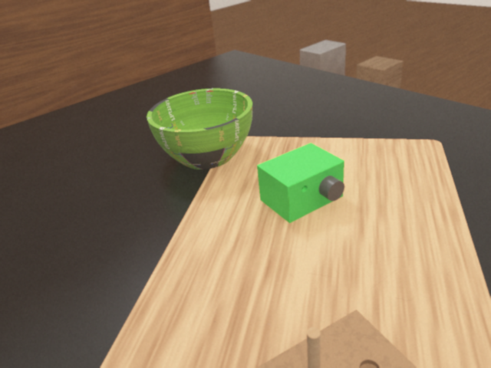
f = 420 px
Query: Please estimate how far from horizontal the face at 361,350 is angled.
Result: 0 degrees
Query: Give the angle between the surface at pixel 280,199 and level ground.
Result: 90 degrees
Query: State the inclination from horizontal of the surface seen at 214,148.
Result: 71 degrees
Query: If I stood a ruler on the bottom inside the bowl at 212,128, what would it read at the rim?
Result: 5 centimeters
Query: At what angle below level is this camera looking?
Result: 33 degrees
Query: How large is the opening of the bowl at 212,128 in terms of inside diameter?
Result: 10 centimeters
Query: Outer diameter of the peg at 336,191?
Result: 2 centimeters
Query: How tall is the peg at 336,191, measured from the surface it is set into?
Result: 1 centimeter
